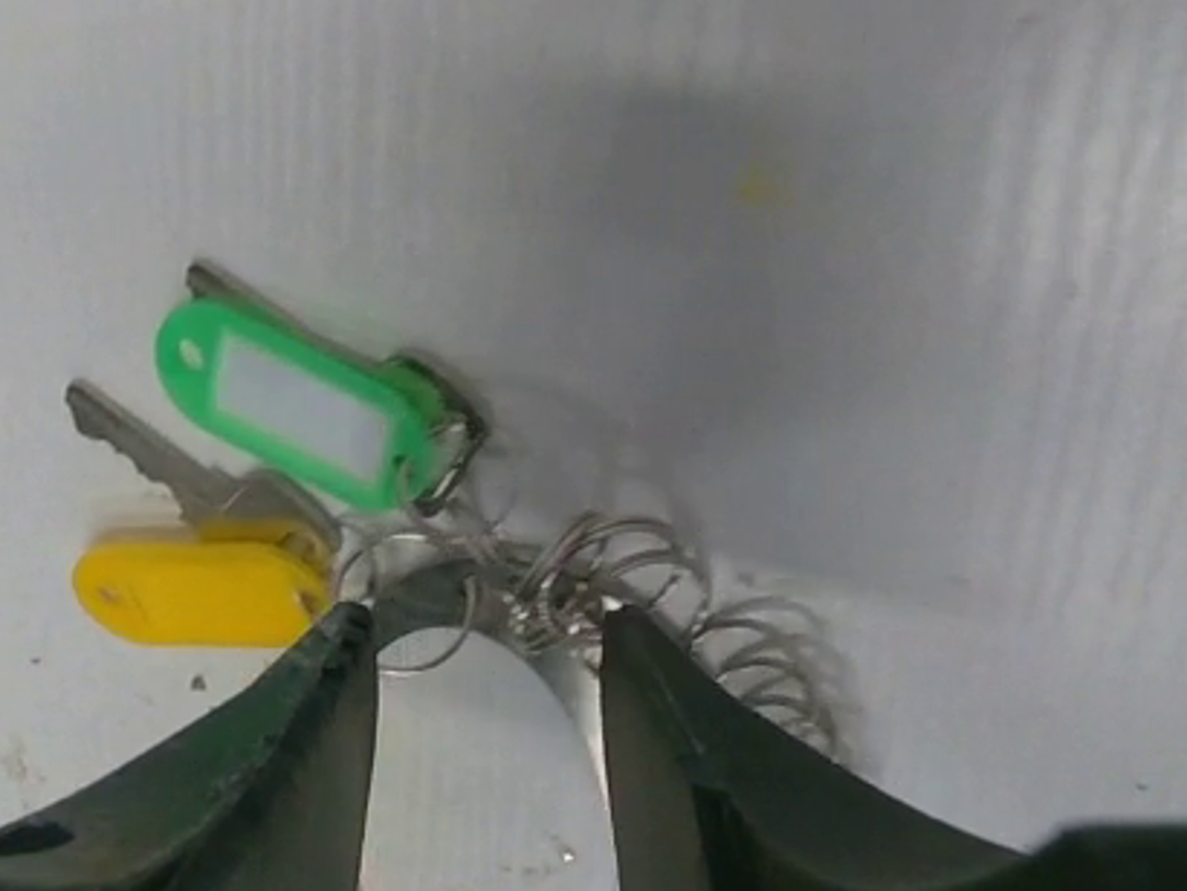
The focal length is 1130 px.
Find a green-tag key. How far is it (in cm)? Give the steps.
Position in the image: (374, 435)
Endpoints: (163, 323), (461, 471)
Span in the image = √((461 − 163)² + (471 − 323)²) = 333 px
True span ≈ 5.2 cm
Depth = focal length × true span ÷ span in the image = 1130 × 5.2 ÷ 333 = 17.6 cm
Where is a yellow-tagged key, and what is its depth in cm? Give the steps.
Position in the image: (227, 585)
Endpoints: (201, 530), (201, 643)
Span in the image = 643 − 530 = 113 px
True span ≈ 2.0 cm
Depth = focal length × true span ÷ span in the image = 1130 × 2.0 ÷ 113 = 20.0 cm
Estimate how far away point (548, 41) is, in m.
0.145
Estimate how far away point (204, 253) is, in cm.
17.1
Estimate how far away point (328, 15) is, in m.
0.151
